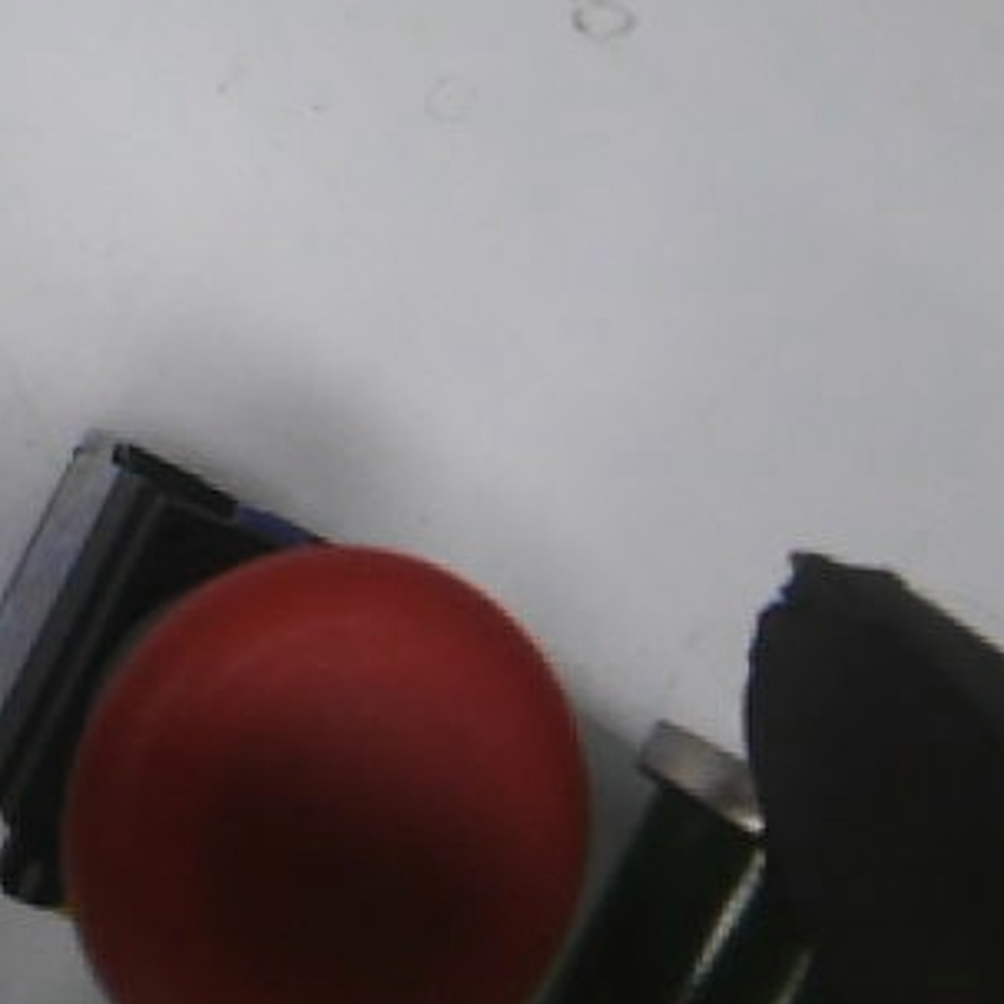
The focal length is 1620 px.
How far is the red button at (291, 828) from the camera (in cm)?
11.9
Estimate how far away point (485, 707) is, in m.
0.12
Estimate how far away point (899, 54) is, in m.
0.22
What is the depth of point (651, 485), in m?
0.21
